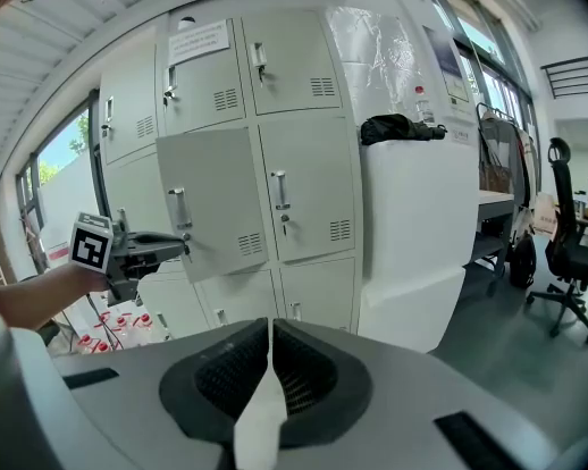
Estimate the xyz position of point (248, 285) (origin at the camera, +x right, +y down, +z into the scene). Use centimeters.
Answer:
(-16.1, 18.2, 58.5)

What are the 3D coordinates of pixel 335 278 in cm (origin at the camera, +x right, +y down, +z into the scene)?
(15.3, 15.9, 62.1)

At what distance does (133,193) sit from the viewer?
0.438 metres

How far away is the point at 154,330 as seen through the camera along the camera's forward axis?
81.4cm

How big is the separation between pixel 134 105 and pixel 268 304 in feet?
2.941

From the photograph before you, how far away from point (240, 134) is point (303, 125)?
193 millimetres

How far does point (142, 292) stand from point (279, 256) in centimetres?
61.1

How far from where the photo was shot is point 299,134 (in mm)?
471

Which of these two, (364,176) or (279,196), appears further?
(364,176)

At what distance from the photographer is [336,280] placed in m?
0.624

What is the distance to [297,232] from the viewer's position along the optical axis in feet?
1.785

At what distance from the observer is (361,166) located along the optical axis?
0.582m

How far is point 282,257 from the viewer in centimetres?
56.3

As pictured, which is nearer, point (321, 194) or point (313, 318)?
point (321, 194)

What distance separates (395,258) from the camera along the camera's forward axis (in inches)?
22.56

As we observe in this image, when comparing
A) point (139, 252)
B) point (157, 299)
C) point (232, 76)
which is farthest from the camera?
point (157, 299)

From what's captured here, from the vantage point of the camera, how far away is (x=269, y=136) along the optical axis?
0.462 meters

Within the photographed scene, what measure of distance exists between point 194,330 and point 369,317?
28.32 inches

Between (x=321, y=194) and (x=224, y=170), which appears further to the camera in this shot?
(x=321, y=194)

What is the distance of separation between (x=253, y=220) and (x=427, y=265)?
0.681 metres

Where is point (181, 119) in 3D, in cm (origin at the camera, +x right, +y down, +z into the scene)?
(-34.5, -36.8, 40.6)

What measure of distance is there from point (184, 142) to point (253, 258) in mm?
410

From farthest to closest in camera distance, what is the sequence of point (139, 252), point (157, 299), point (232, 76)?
point (157, 299) → point (232, 76) → point (139, 252)
